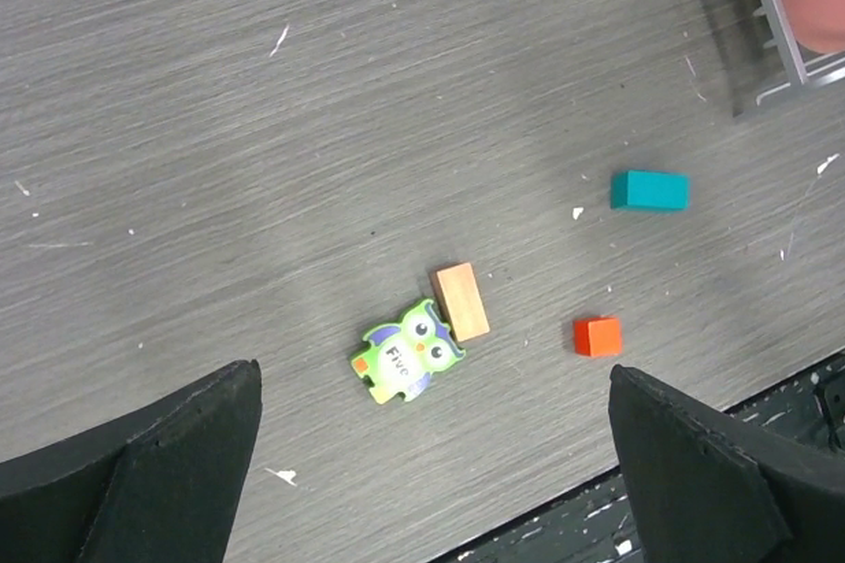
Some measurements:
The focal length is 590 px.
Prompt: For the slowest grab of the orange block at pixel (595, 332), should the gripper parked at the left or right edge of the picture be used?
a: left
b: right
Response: a

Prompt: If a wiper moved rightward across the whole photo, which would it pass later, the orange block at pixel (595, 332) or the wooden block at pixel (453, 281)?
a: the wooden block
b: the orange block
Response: b

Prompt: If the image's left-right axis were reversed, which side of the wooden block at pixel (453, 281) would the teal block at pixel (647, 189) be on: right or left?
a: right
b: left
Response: b

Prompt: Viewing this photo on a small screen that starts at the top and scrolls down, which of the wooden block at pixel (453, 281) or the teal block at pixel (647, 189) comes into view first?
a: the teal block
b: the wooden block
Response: a

